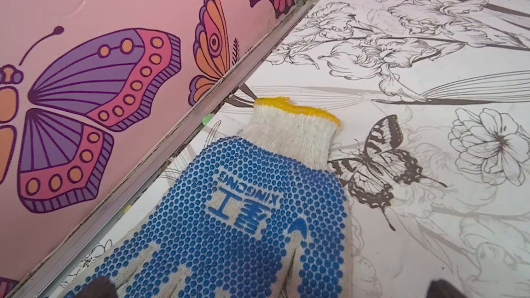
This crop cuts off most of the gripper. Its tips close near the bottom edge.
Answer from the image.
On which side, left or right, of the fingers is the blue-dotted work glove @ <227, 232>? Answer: Confirmed: left.
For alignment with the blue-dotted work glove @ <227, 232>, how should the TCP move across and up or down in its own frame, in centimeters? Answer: Go 2.9 cm to the left and 5.8 cm down.
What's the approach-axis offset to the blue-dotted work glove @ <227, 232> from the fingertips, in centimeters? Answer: The blue-dotted work glove @ <227, 232>: 8.2 cm.
